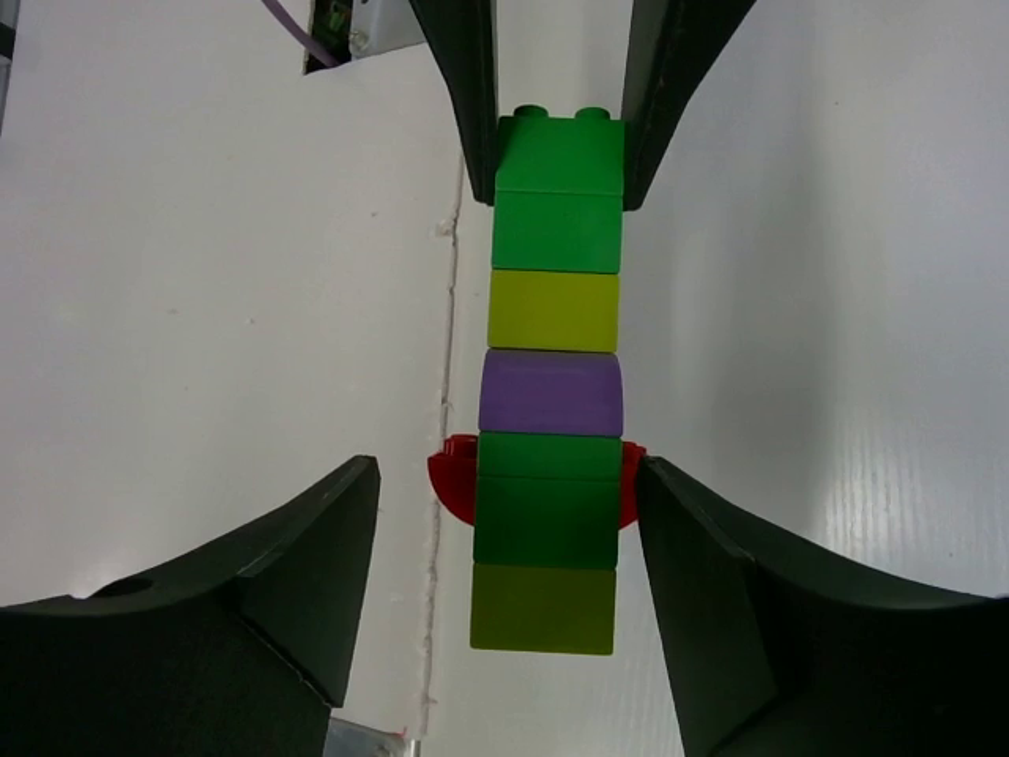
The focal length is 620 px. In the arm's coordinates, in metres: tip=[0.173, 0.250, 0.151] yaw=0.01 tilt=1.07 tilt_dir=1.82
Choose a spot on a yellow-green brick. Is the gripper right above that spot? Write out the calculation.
Yellow-green brick: pixel (541, 311)
Where the gripper would land: (504, 476)
Gap right in the picture ≈ 0.010 m
Gap up in the picture ≈ 0.039 m
Picture right, in the arm's axes = (cos(yaw), sin(yaw)) = (cos(0.01), sin(0.01)) = (1.000, 0.010)
Picture up, in the arm's axes = (-sin(yaw), cos(yaw)) = (-0.010, 1.000)
Move = gap right * picture right + gap up * picture up = 0.010 * (1.000, 0.010) + 0.039 * (-0.010, 1.000) = (0.010, 0.039) m
Goal = tip + move = (0.173, 0.250) + (0.010, 0.039) = (0.183, 0.289) m
Distance to move = sqrt(0.010^2 + 0.039^2) = 0.040 m
Lined up (within 0.02 m)? 0.040 >= 0.02, so no
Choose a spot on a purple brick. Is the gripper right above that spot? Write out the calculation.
Purple brick: pixel (533, 393)
Where the gripper would land: (504, 476)
Gap right in the picture ≈ 0.011 m
Gap up in the picture ≈ 0.018 m
Picture right, in the arm's axes = (cos(yaw), sin(yaw)) = (cos(0.01), sin(0.01)) = (1.000, 0.010)
Picture up, in the arm's axes = (-sin(yaw), cos(yaw)) = (-0.010, 1.000)
Move = gap right * picture right + gap up * picture up = 0.011 * (1.000, 0.010) + 0.018 * (-0.010, 1.000) = (0.011, 0.018) m
Goal = tip + move = (0.173, 0.250) + (0.011, 0.018) = (0.184, 0.268) m
Distance to move = sqrt(0.011^2 + 0.018^2) = 0.021 m
Lined up (within 0.02 m)? 0.021 >= 0.02, so no
